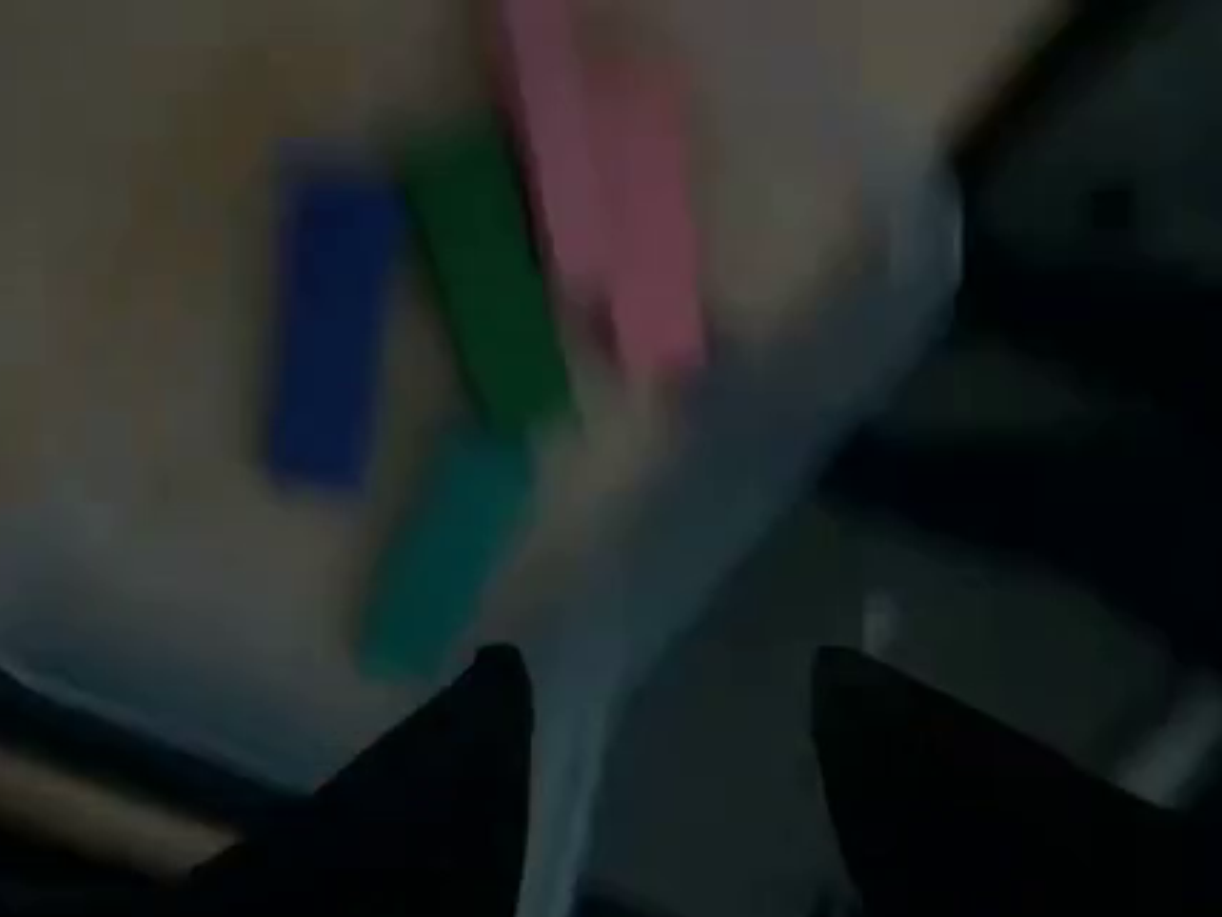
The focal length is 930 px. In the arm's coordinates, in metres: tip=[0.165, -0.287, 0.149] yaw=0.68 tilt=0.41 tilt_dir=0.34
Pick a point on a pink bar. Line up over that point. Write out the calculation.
Pink bar: pixel (655, 298)
Spot straight below the gripper: (411, 346)
Error right in the image ≈ 0.056 m
Error up in the image ≈ 0.011 m
Image right, in the arm's axes = (cos(yaw), sin(yaw)) = (cos(0.68), sin(0.68)) = (0.778, 0.629)
Image up, in the arm's axes = (-sin(yaw), cos(yaw)) = (-0.629, 0.778)
Move = error right × image right + error up × image up = 0.056 × (0.778, 0.629) + 0.011 × (-0.629, 0.778) = (0.037, 0.044) m
Goal = tip + move = (0.165, -0.287) + (0.037, 0.044) = (0.202, -0.243) m
Length of the move = √(0.037² + 0.044²) = 0.057 m
Lined up to begin with (within 0.02 m)? 0.057 ≥ 0.02, so no
